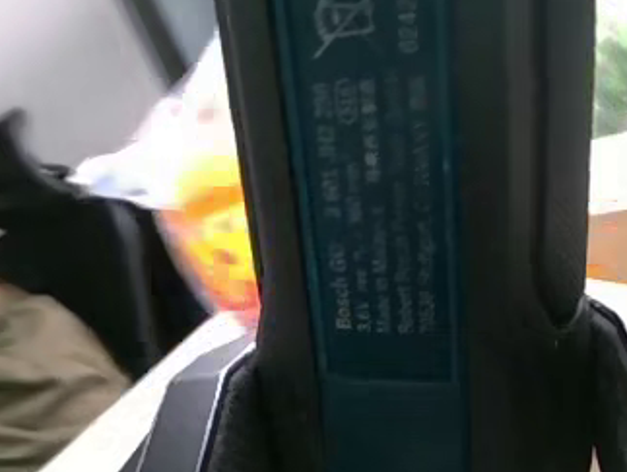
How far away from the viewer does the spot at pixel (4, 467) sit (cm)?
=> About 83.8 cm from the camera.
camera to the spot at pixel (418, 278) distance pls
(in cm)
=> Roughly 6.8 cm from the viewpoint.
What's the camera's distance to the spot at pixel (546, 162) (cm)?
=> Its depth is about 6.7 cm.
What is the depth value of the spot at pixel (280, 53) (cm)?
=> Roughly 6.6 cm.
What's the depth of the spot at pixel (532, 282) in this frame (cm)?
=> Its depth is about 6.9 cm.
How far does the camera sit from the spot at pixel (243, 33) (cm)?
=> 6.8 cm or so.
